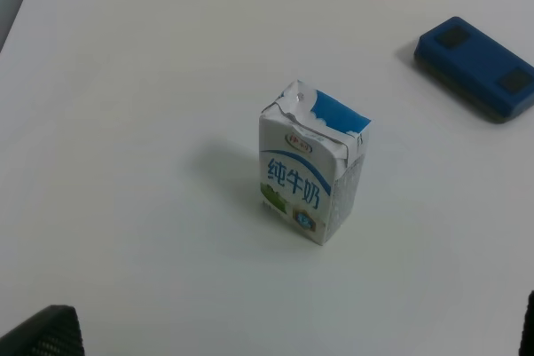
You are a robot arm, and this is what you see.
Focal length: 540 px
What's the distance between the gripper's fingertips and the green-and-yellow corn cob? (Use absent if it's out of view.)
absent
Where in the image do you see the blue block, and how far from the camera (in cm)? (Use absent if it's out of view.)
(481, 69), 48.7 cm
At what distance from the camera does the carton appear? (Use absent if it's out of view.)
36.2 cm.
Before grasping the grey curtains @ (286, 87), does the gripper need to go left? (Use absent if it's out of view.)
absent
